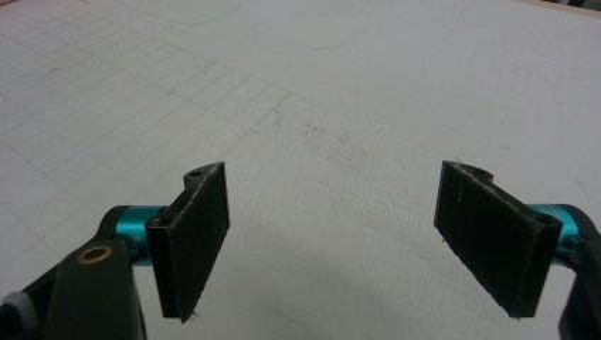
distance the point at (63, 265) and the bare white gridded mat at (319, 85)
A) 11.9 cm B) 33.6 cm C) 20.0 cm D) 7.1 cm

C)

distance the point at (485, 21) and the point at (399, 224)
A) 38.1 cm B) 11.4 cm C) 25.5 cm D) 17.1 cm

C)

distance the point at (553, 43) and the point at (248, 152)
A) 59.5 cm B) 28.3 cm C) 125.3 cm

B)

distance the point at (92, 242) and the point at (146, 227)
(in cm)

1.3 cm

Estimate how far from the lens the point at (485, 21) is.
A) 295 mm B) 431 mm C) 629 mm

A)

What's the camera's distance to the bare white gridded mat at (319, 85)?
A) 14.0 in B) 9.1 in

B)

